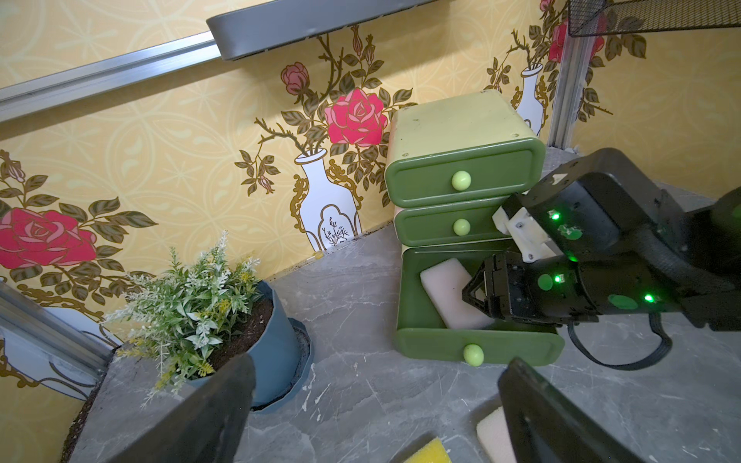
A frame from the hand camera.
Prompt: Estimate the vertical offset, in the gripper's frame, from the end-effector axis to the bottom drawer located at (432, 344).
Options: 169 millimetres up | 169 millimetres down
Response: 169 millimetres down

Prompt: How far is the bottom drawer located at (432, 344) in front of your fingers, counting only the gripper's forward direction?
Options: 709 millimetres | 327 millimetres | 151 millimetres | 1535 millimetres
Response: 151 millimetres

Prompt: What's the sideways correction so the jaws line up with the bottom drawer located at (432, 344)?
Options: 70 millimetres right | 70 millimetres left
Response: 70 millimetres right

